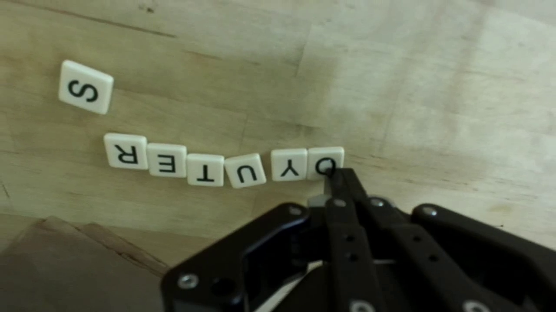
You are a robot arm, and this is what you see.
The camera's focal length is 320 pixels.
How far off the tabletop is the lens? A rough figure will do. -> ~13 cm
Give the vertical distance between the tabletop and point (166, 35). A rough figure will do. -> ~0 cm
